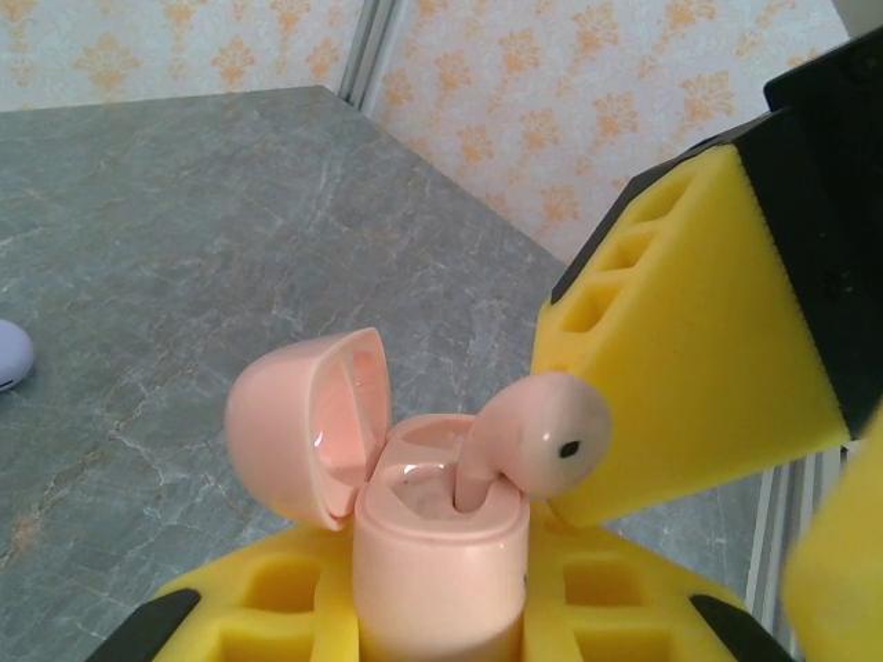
[request] The pale pink earbud at 541,435 — how wide is it in reality?
[reply] About 0.014 metres
[request] Give me the longest visible dimension of the pale pink earbud at 541,435.
[reply] About 0.021 metres
[request] Based on this photo, what's the distance between the pale pink charging case at 439,573 and the lid at 308,417?
[reply] About 0.020 metres
[request] What's the distance from my viewpoint to the lid at 308,417?
[reply] About 0.055 metres
